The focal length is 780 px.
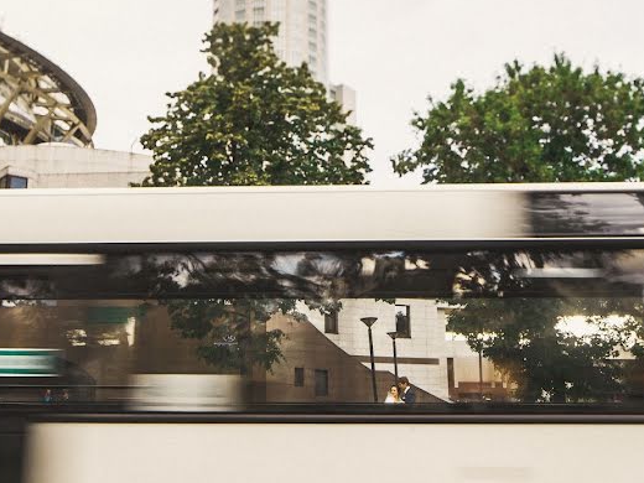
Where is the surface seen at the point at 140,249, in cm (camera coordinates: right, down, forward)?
(-107, 5, 456)

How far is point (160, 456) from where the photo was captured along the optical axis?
4337 millimetres

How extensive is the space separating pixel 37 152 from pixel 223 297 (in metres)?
47.3

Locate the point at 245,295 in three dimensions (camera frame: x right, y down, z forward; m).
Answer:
(-0.44, 0.31, 4.47)

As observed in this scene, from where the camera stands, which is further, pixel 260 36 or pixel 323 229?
pixel 260 36

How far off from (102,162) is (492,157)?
3275cm

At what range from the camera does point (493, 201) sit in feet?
15.4

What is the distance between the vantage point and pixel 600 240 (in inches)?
179

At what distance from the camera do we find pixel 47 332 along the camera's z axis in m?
4.43

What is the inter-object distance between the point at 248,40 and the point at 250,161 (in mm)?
4135

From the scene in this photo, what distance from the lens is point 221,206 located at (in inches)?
184

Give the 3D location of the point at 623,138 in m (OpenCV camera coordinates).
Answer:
(9.19, -3.16, 24.14)

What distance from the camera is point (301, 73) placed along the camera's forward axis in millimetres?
22548

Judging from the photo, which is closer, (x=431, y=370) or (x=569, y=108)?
(x=431, y=370)

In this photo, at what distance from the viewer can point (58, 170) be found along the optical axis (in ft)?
157

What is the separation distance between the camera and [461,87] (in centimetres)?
2568

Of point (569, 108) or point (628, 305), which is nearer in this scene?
point (628, 305)

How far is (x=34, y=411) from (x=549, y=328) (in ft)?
9.64

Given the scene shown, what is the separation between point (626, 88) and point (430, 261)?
22221 millimetres

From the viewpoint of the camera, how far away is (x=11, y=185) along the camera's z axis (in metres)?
44.4

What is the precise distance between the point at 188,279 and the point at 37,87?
6680 cm
